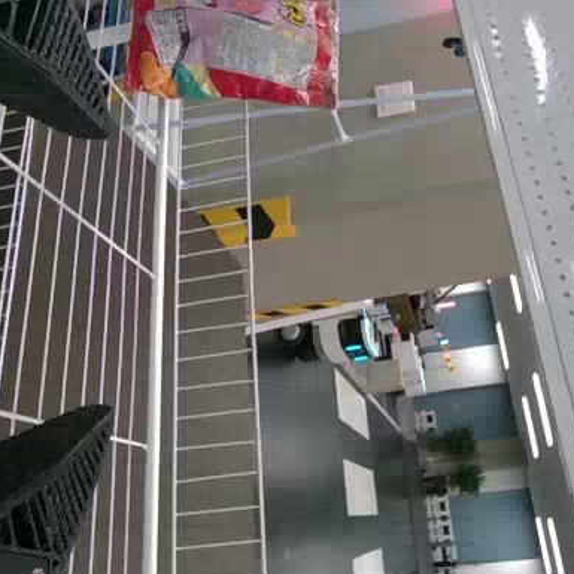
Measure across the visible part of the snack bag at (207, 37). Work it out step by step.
Physical size ≈ 21.1 cm
Edge pixels: (134, 28), (338, 53)
Apparent size = √((338 - 134)² + (53 - 28)²) = 206 px
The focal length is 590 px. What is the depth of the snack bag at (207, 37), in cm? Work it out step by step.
Depth = focal length × physical size / apparent size = 590 × 21.1 / 206 = 60.4 cm
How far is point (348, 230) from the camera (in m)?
1.865
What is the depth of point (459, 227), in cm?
191.3
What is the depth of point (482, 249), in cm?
208.3
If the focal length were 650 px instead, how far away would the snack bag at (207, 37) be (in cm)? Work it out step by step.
Depth = focal length × physical size / apparent size = 650 × 21.1 / 206 = 66.6 cm
